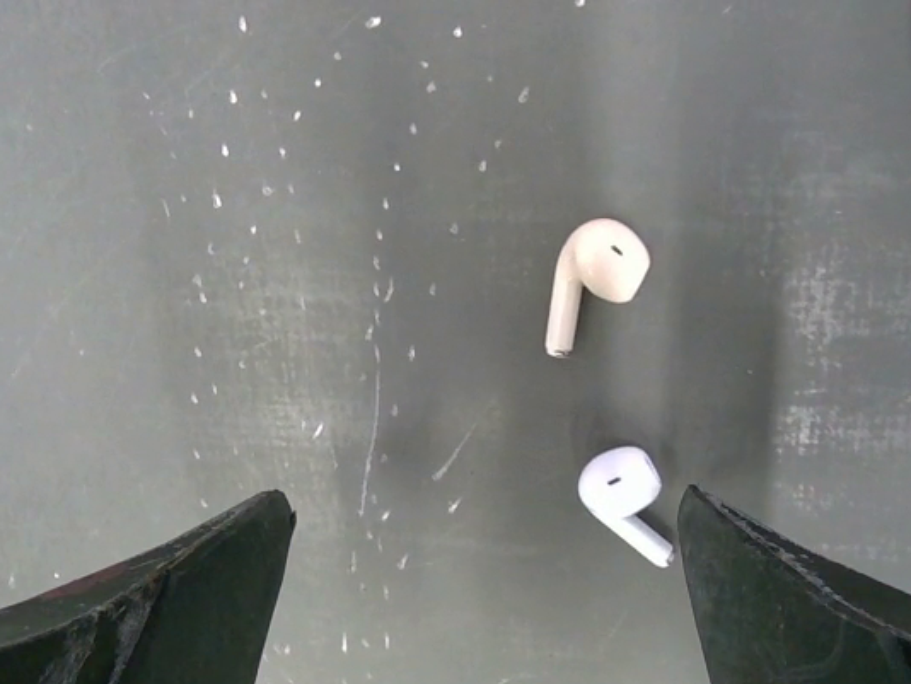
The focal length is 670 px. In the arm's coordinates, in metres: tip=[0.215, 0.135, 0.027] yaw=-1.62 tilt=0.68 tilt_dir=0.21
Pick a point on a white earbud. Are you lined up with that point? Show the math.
White earbud: pixel (606, 256)
Spot straight below the gripper: (499, 481)
Error right in the image ≈ 0.024 m
Error up in the image ≈ 0.054 m
Image right, in the arm's axes = (cos(yaw), sin(yaw)) = (cos(-1.62), sin(-1.62)) = (-0.049, -0.999)
Image up, in the arm's axes = (-sin(yaw), cos(yaw)) = (0.999, -0.049)
Move = error right × image right + error up × image up = 0.024 × (-0.049, -0.999) + 0.054 × (0.999, -0.049) = (0.053, -0.027) m
Goal = tip + move = (0.215, 0.135) + (0.053, -0.027) = (0.268, 0.108) m
Distance to move = √(0.053² + (-0.027)²) = 0.059 m
Lined up (within 0.02 m)? 0.059 ≥ 0.02, so no
